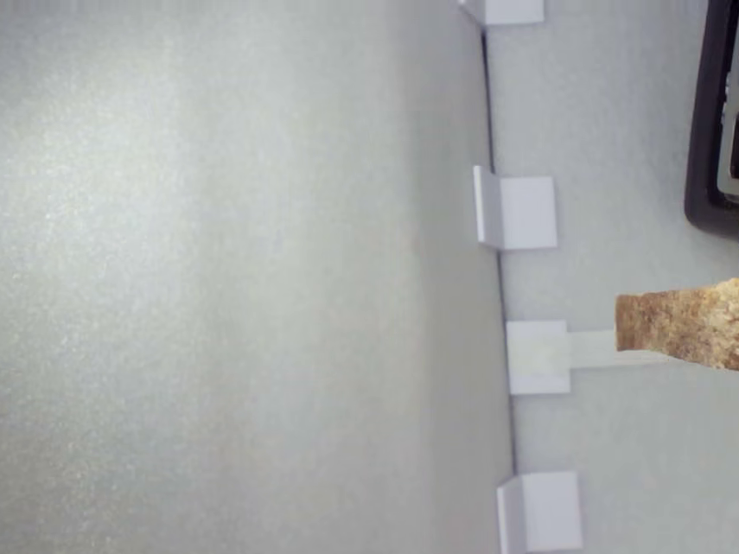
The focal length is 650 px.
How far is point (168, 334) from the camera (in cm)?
36.4
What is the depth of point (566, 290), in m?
0.629
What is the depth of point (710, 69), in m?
0.523
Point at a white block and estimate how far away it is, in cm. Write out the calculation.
Pixel: (537, 495)
Edge pixels: (536, 474), (542, 551)
Apparent size = √((542 − 536)² + (551 − 474)²) = 77 px
Actual size ≈ 7.4 cm
Distance from the camera = focal length × actual size ÷ apparent size = 650 × 7.4 ÷ 77 = 62.5 cm
